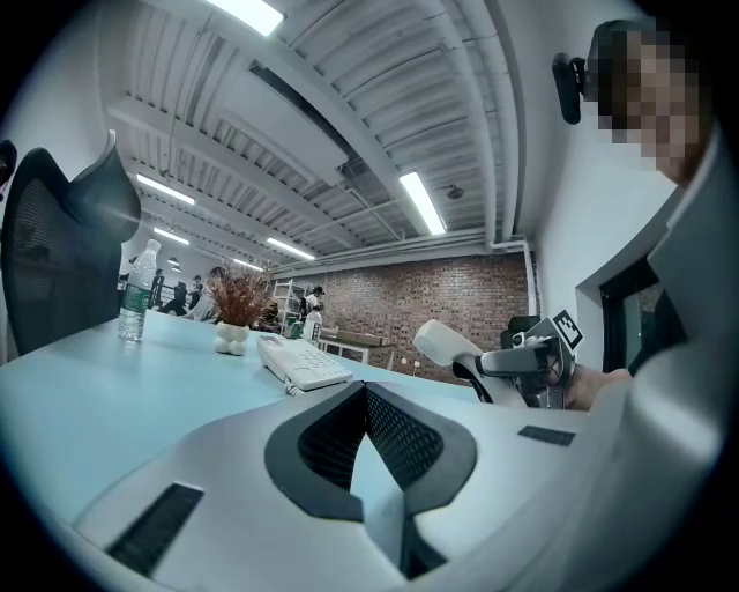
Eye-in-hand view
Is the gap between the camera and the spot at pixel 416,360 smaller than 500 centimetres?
yep

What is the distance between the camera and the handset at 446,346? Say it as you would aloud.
nineteen centimetres

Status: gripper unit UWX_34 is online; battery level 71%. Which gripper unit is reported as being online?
UWX_34

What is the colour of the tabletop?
Pale blue

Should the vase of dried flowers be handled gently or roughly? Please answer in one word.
Gently

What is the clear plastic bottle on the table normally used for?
Holding drinking water

